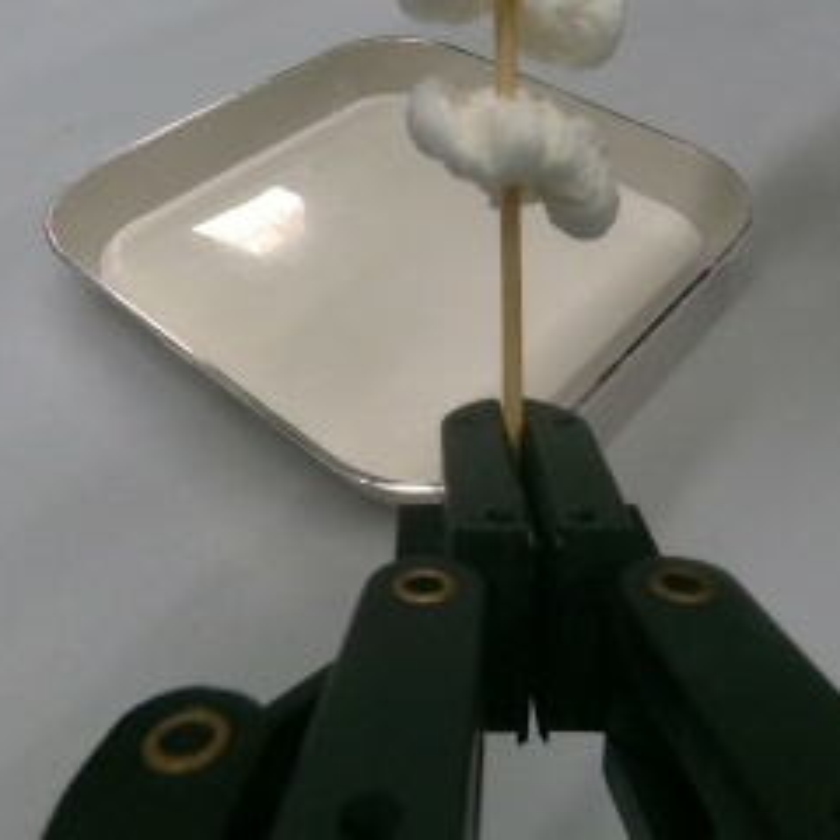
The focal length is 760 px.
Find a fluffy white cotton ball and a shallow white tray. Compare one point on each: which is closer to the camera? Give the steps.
Fluffy white cotton ball: at (505, 141), depth ~ 9.9 cm
Shallow white tray: at (274, 232), depth ~ 22.0 cm
Compare the depths: 9.9 < 22.0
Closer: fluffy white cotton ball
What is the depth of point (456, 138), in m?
0.102
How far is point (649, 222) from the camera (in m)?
0.225
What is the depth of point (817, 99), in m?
0.279
